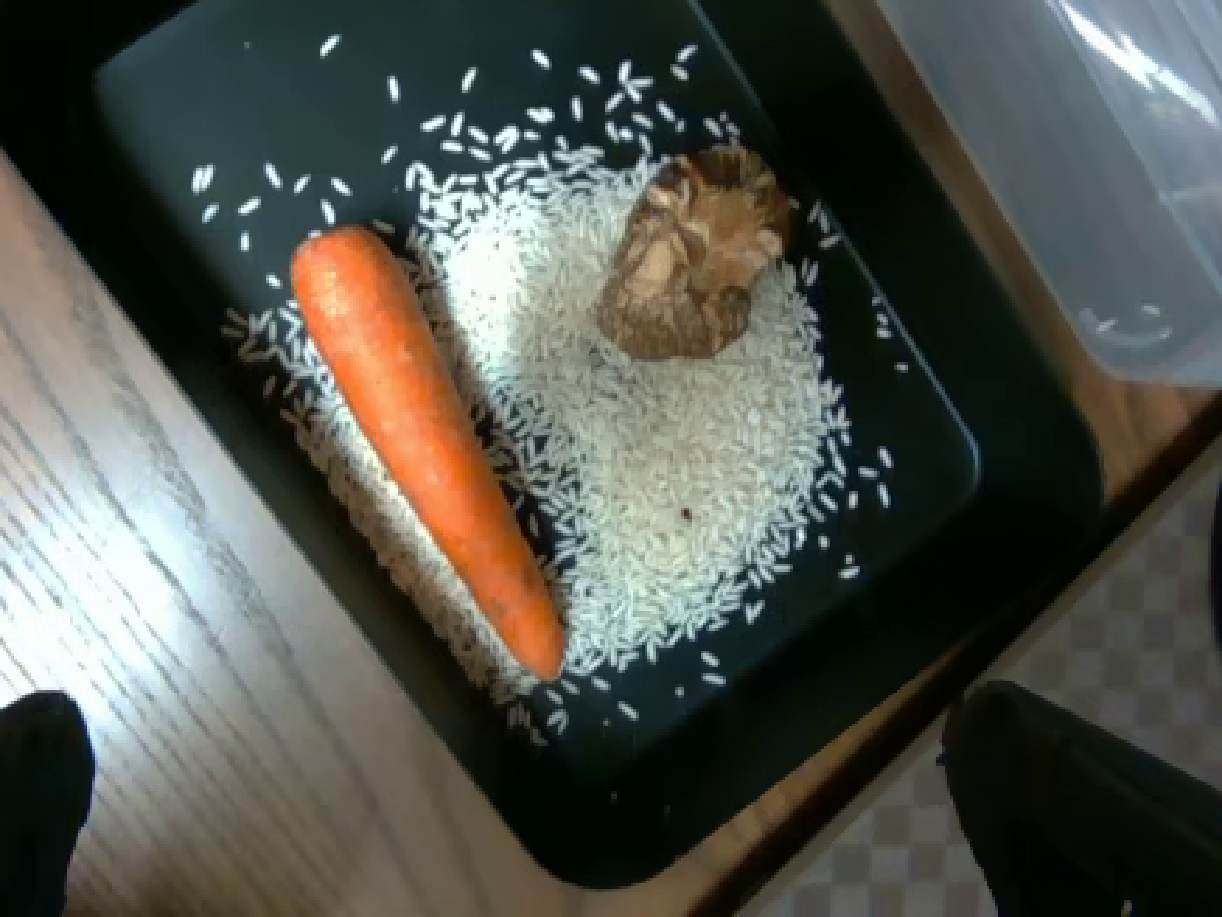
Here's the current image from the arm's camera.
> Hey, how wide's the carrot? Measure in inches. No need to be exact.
1
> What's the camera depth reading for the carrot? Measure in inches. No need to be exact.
9
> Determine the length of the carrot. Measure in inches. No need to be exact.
5
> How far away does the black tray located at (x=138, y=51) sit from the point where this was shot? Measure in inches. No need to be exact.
10
